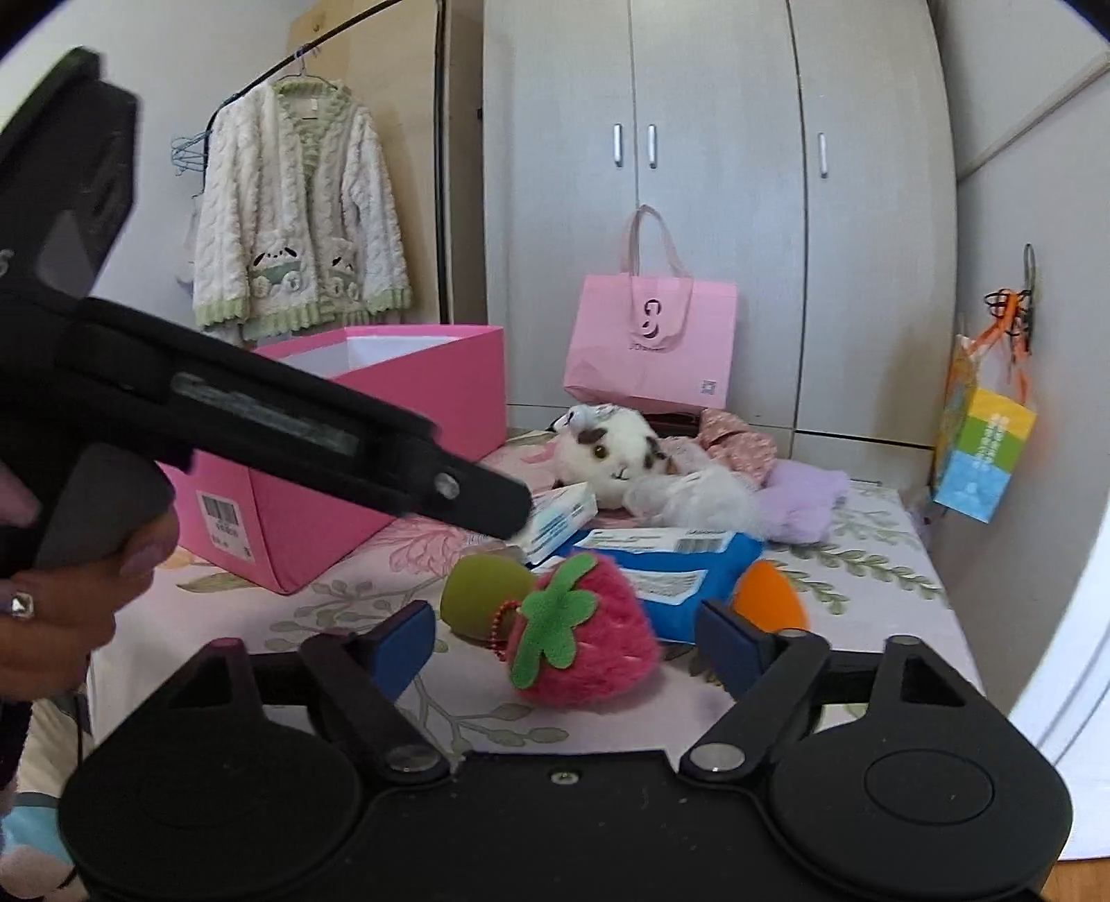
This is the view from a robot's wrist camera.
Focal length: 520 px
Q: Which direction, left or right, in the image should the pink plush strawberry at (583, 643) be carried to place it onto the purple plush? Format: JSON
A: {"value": "right"}
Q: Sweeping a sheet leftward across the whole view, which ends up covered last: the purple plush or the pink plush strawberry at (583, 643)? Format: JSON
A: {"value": "the pink plush strawberry"}
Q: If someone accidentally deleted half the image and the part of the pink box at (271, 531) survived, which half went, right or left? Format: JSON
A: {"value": "right"}
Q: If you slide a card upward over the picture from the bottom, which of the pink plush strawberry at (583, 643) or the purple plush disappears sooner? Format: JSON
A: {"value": "the pink plush strawberry"}
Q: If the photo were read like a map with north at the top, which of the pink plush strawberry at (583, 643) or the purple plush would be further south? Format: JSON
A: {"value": "the pink plush strawberry"}
